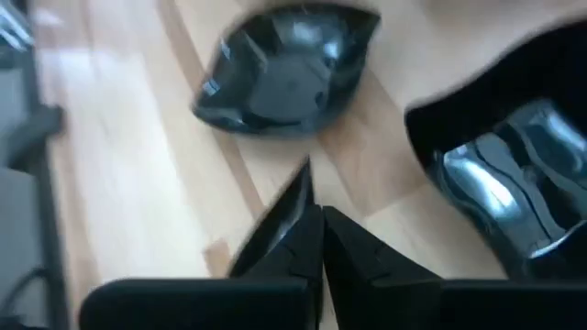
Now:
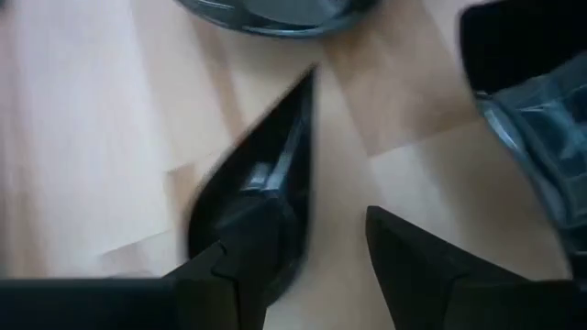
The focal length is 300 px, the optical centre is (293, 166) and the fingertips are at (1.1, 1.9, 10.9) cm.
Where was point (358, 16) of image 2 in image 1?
[338, 109]
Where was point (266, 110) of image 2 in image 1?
[278, 193]
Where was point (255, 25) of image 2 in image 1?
[261, 127]
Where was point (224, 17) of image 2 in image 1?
[237, 128]
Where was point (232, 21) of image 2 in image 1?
[244, 130]
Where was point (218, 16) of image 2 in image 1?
[233, 127]
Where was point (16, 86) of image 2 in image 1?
[75, 183]
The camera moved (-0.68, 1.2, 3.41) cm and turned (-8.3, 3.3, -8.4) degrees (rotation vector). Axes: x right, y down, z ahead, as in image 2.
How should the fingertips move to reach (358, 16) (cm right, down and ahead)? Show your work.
Match in image 1: (338, 109)
Lens distortion: small
With the camera's turn undone = (338, 109) rotated by (8.3, -3.3, 8.4) degrees = (333, 69)
Disparity in y = 69 - 16 = 53 px
Pixels from centre = 69 - 166 = -97 px
Depth = (focal length * move down - pixels from centre * move ahead) / disparity = (300 * 1.2 - (-97) * 3.41) / 53 = (360 - (-330.77)) / 53 = 690.77 / 53 = 13.0 cm
Right of the camera = (x - centre x) * depth / focal length = (358 - 293) * 13.0 / 300 = 2.8 cm
Down from the camera = (y - centre y) * depth / focal length = (16 - 166) * 13.0 / 300 = -6.5 cm
Offset = (right, down, depth) - fingertips = (2.8, -6.5, 13.0) - (1.1, 1.9, 10.9) = (1.7, -8.4, 2.1) cm
Is that point where the fingertips would close? no
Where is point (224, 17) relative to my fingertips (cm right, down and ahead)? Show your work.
Match in image 1: (237, 128)
Lens distortion: small
With the camera's turn undone = (237, 128) rotated by (8.3, -3.3, 8.4) degrees = (227, 73)
Disparity in y = 73 - 17 = 56 px
Pixels from centre = 73 - 166 = -93 px
Depth = (focal length * move down - pixels from centre * move ahead) / disparity = (300 * 1.2 - (-93) * 3.41) / 56 = (360 - (-317.13)) / 56 = 677.13 / 56 = 12.1 cm
Right of the camera = (x - centre x) * depth / focal length = (224 - 293) * 12.1 / 300 = -2.8 cm
Down from the camera = (y - centre y) * depth / focal length = (17 - 166) * 12.1 / 300 = -6.0 cm
Offset = (right, down, depth) - fingertips = (-2.8, -6.0, 12.1) - (1.1, 1.9, 10.9) = (-3.9, -7.9, 1.2) cm
Is that point where the fingertips would close? no
